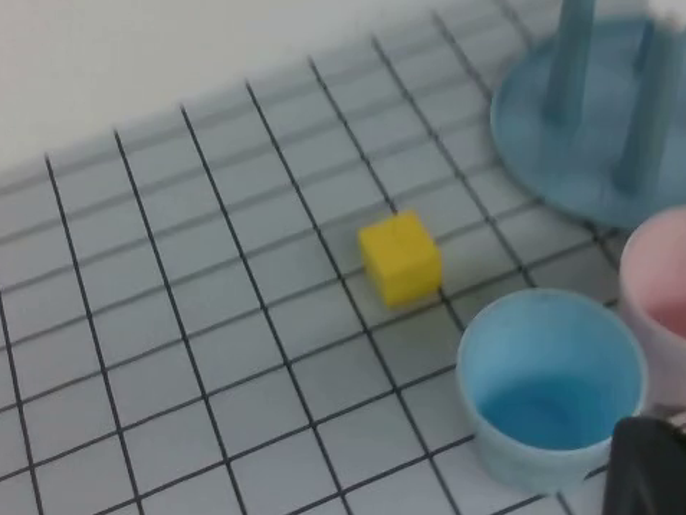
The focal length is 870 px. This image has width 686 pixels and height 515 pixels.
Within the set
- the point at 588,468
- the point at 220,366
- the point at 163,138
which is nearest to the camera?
the point at 588,468

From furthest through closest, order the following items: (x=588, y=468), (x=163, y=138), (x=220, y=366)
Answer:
(x=163, y=138), (x=220, y=366), (x=588, y=468)

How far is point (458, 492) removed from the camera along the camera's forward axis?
1.401 ft

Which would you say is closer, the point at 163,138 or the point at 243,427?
the point at 243,427

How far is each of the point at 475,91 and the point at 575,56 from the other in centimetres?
8.1

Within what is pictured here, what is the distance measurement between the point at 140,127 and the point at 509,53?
25.3 centimetres

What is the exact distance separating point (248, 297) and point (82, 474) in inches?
5.08

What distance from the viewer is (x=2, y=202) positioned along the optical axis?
0.560 m

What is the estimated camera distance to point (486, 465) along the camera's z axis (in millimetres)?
420

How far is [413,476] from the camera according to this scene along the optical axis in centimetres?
43.4

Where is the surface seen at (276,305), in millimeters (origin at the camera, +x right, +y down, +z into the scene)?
(-38, 28, 497)

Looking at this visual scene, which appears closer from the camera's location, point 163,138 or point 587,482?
point 587,482

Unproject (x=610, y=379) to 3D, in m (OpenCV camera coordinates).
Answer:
(0.123, 0.056, 0.404)

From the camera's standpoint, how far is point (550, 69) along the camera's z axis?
537 mm

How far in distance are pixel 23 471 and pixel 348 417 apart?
0.171 meters

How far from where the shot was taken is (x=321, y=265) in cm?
51.0

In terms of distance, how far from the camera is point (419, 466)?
0.436 meters

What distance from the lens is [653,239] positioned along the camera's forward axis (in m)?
0.430

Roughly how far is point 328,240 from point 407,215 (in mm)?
52

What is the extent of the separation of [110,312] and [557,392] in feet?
0.833

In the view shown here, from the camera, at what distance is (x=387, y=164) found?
1.805ft

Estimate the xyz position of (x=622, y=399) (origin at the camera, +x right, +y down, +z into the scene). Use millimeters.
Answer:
(125, 64, 395)
